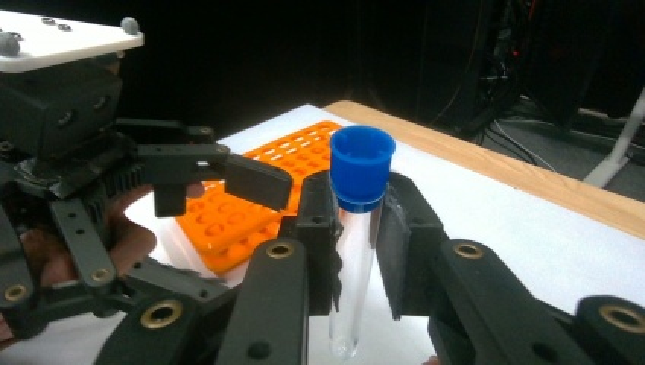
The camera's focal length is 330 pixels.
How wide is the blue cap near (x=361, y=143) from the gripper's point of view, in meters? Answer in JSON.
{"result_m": 0.012}
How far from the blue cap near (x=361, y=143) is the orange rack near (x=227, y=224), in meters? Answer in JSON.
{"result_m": 0.260}
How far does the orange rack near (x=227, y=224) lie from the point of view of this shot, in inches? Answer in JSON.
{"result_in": 12.1}
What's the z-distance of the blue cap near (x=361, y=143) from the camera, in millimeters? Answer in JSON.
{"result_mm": 72}
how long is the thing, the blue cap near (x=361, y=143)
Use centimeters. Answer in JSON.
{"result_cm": 1.9}
